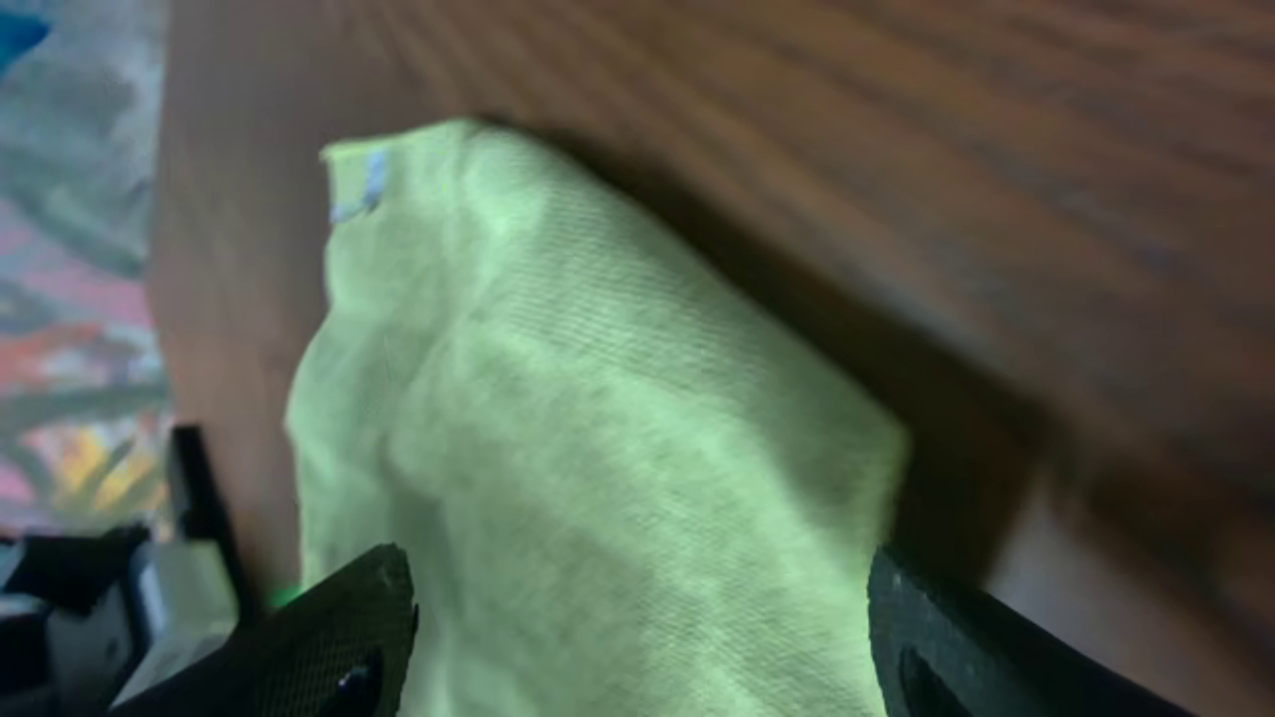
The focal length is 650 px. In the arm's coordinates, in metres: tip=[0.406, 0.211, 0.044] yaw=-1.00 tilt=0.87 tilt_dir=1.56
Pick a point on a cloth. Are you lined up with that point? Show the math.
Cloth: pixel (572, 427)
Spot straight below the gripper: (790, 536)
Gap right in the image ≈ -0.073 m
Gap up in the image ≈ 0.015 m
Image right, in the arm's axes = (cos(yaw), sin(yaw)) = (cos(-1.00), sin(-1.00)) = (0.540, -0.841)
Image up, in the arm's axes = (-sin(yaw), cos(yaw)) = (0.841, 0.540)
Move = gap right * image right + gap up * image up = -0.073 * (0.540, -0.841) + 0.015 * (0.841, 0.540) = (-0.027, 0.069) m
New position = tip + move = (0.406, 0.211) + (-0.027, 0.069) = (0.379, 0.280) m
Length of the move = sqrt((-0.027)^2 + 0.069^2) = 0.074 m
Lined up (within 0.02 m)? 0.074 >= 0.02, so no
